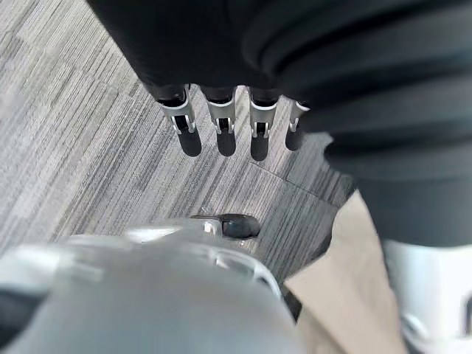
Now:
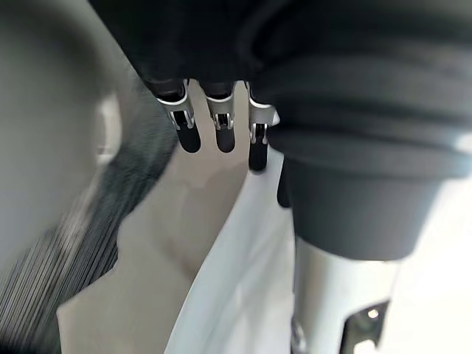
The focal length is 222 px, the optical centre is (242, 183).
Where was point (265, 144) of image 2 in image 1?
on the gripper
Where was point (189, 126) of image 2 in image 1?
on the gripper
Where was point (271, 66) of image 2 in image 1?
on the gripper
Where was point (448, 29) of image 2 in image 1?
on the gripper
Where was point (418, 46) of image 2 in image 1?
on the gripper
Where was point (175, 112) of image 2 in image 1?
on the gripper
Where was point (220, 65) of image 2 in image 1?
on the gripper
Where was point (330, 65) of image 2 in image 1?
on the gripper
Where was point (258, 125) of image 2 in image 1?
on the gripper
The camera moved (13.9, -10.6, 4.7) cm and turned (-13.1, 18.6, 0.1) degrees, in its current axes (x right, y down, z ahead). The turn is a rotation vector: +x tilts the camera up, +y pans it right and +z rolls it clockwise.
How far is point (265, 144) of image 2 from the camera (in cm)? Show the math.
Same point in image 1: it moves with the camera, so can't triangulate
Depth by eye: about 17.0 cm
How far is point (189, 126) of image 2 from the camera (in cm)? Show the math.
Same point in image 1: it moves with the camera, so can't triangulate
Depth by eye: about 14.9 cm
